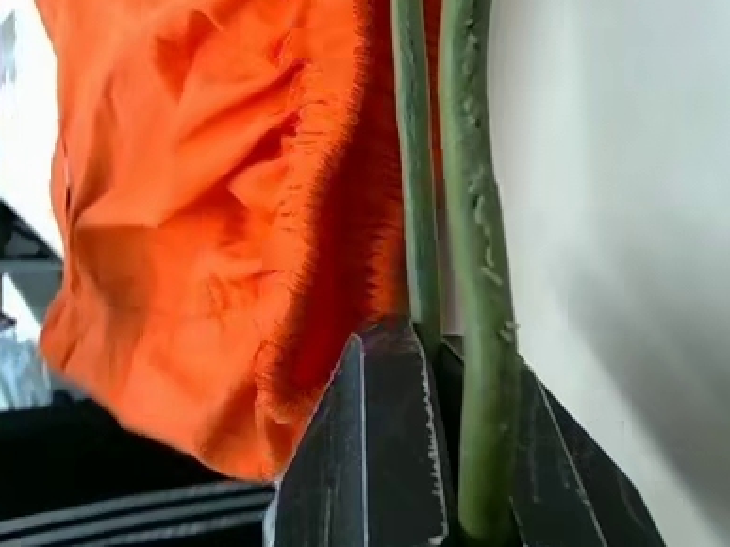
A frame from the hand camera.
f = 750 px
[INFO] 3D dist the surface at x=612, y=191 to the surface at x=581, y=36 (centimeters): 3.0
[INFO] nearest pick (the surface at x=498, y=534, the surface at x=581, y=36): surface at x=498, y=534
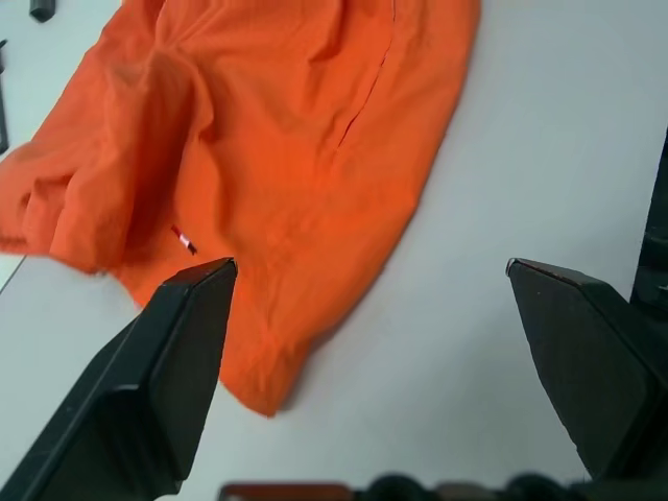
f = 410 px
[INFO] 3D dist the surface at x=159, y=352 to the surface at x=640, y=216 (centimeters): 20.5
[INFO] nearest pick (the surface at x=189, y=174, the surface at x=116, y=365): surface at x=116, y=365
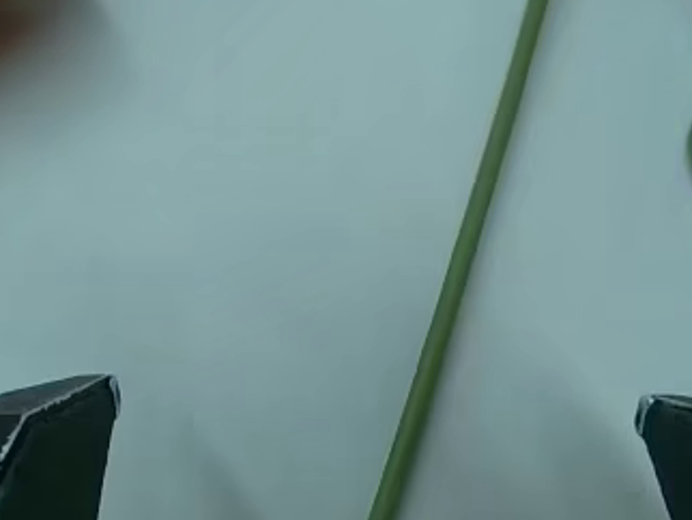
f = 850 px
[INFO] 3D dist the surface at x=471, y=364 to the surface at x=78, y=417 (centimeters): 7.1
[INFO] nearest pick (the surface at x=46, y=452, the surface at x=445, y=420): surface at x=46, y=452
